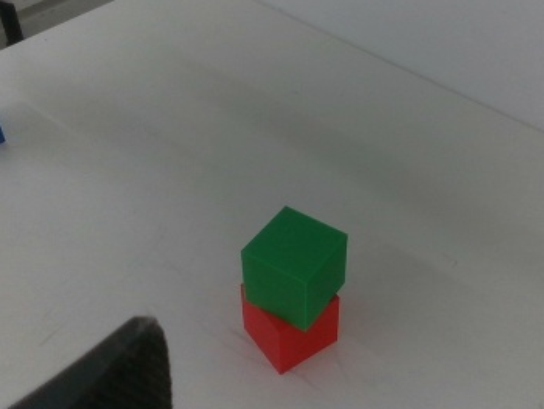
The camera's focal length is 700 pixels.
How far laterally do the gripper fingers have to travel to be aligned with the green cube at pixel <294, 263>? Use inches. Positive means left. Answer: +1.6
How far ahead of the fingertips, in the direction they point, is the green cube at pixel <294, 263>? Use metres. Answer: 0.296
